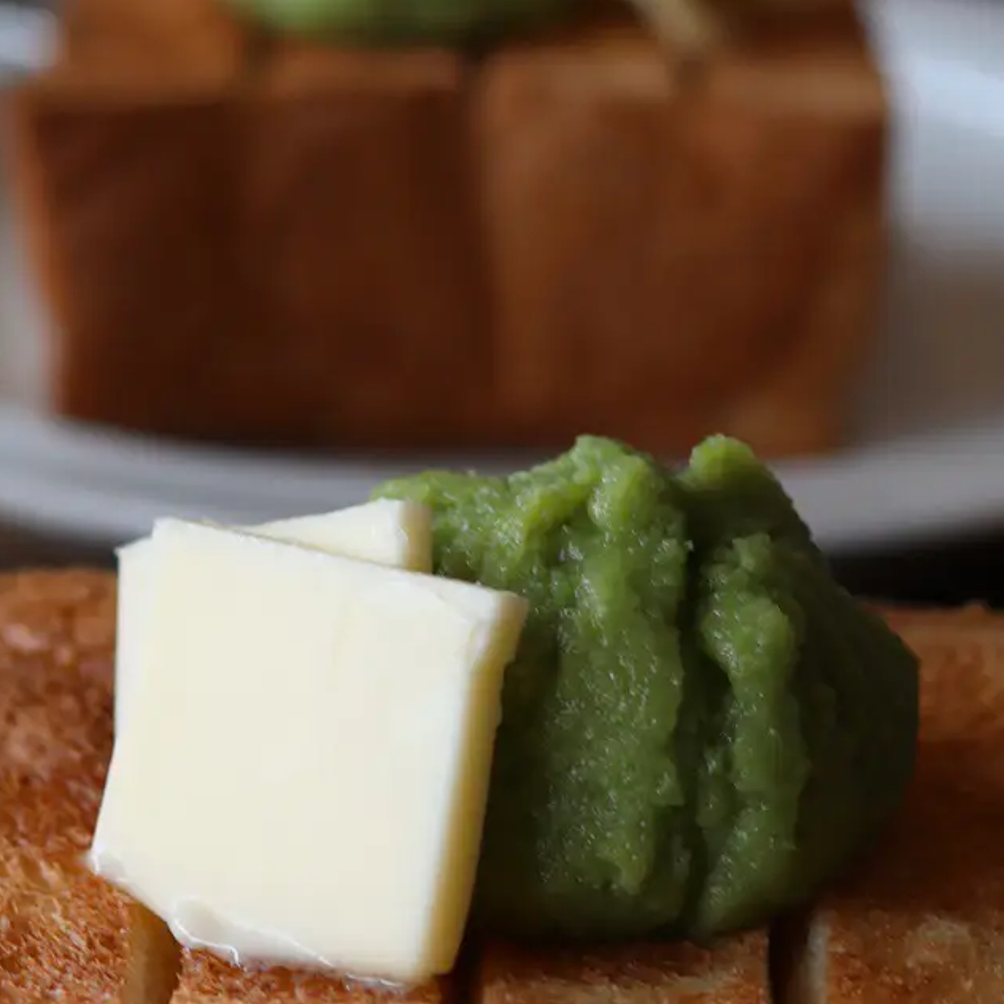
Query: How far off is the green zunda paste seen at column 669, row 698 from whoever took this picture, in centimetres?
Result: Close to 40.7 centimetres.
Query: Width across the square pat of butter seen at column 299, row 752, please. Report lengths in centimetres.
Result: Close to 3.5 centimetres.
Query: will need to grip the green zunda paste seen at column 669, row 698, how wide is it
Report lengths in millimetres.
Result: I'd estimate 43 millimetres.
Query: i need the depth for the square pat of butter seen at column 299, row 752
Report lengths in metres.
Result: The square pat of butter seen at column 299, row 752 sits about 0.404 metres away.
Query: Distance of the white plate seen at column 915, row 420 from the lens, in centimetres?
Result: Around 68.2 centimetres.
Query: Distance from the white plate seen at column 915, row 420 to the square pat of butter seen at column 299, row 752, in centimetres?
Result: Roughly 29.1 centimetres.
